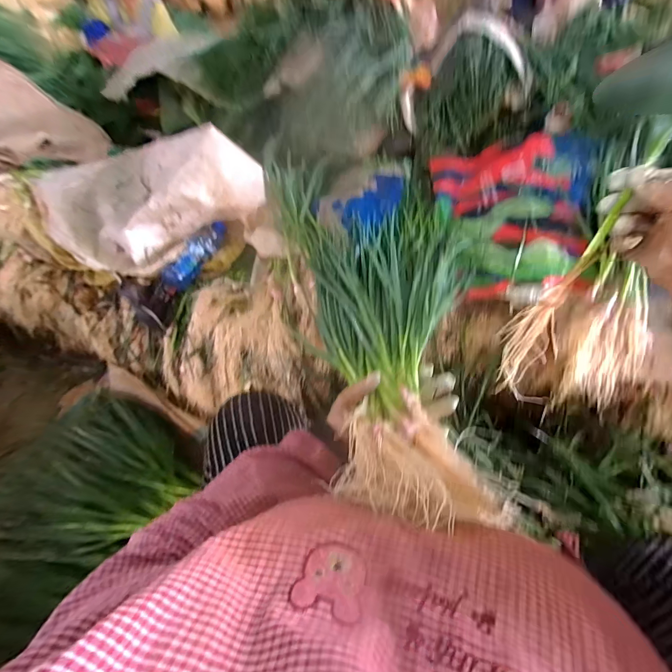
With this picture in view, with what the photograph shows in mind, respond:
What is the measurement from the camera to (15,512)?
82.1 cm

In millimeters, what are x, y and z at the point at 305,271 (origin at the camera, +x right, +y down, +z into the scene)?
(-65, -138, 745)

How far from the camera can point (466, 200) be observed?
823 millimetres

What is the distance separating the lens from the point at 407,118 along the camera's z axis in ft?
3.369

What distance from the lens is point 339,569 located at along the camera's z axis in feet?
0.827

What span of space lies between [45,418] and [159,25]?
2184mm

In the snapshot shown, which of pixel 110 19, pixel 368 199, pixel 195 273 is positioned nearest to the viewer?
pixel 368 199

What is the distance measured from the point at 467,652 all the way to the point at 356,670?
0.074m

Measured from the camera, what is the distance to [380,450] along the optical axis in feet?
1.132

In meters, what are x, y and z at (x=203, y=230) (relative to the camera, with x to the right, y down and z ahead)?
(-0.340, -0.270, 0.899)

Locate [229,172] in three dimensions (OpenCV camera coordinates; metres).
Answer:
(-0.251, -0.386, 0.825)

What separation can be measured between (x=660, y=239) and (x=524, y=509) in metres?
0.558

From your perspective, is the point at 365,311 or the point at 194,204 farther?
the point at 194,204

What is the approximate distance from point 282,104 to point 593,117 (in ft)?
2.730

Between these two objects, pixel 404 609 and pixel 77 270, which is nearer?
pixel 404 609

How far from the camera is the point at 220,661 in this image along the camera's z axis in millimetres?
193

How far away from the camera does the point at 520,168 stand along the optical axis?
0.811 metres

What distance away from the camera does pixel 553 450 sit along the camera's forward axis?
0.712 metres

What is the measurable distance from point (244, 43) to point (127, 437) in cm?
115.8

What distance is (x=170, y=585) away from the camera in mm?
211

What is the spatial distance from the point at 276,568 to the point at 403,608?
0.299ft

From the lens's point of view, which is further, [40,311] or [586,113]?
[40,311]

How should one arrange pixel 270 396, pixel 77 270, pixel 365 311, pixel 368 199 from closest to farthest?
pixel 365 311 → pixel 270 396 → pixel 368 199 → pixel 77 270
